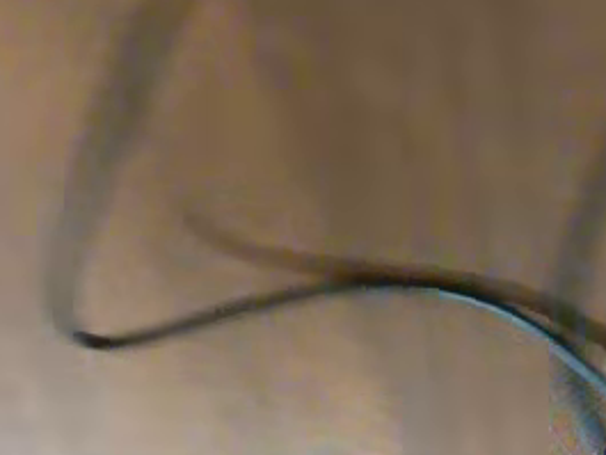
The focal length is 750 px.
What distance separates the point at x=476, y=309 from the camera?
about 20.5 cm
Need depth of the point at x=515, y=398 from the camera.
about 21.0 cm
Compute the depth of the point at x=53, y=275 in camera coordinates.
about 20.7 cm
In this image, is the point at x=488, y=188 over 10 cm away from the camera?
yes
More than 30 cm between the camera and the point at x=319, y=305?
no
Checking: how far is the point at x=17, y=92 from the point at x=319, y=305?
about 10.1 cm
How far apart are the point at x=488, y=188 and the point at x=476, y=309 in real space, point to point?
about 3.3 cm
